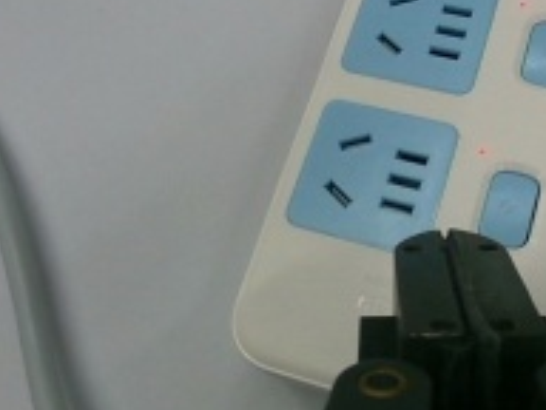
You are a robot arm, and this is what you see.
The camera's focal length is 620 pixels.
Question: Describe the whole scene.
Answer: An off-white power strip with light blue socket panels and switches lies at an angle on a grey surface, running out of view at the top and right. A black gripper with its two fingers together reaches in from the bottom right. A grey cable-like object curves along the left edge.

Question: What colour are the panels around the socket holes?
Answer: They are light blue.

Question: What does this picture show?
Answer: It shows part of a power strip on a plain surface, with a dark gripper in front of one corner.

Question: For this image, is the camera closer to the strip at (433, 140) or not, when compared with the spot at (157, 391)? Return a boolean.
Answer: True

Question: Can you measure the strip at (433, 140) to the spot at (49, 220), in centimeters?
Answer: 11.9

